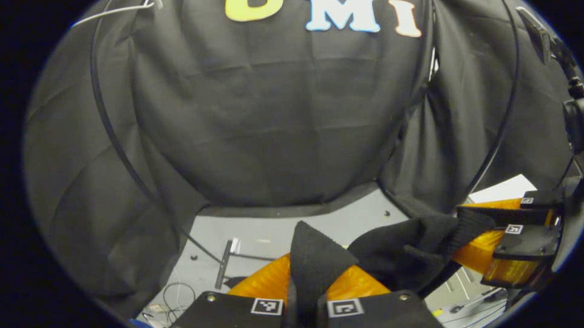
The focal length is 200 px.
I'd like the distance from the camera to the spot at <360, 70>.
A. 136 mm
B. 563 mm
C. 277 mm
B

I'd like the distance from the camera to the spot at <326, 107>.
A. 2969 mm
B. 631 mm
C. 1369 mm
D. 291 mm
B

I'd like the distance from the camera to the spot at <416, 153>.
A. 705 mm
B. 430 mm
A

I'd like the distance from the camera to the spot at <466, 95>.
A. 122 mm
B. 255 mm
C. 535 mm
C

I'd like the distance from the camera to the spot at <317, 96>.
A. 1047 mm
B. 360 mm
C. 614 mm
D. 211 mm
C

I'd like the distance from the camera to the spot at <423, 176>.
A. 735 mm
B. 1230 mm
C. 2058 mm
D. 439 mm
A

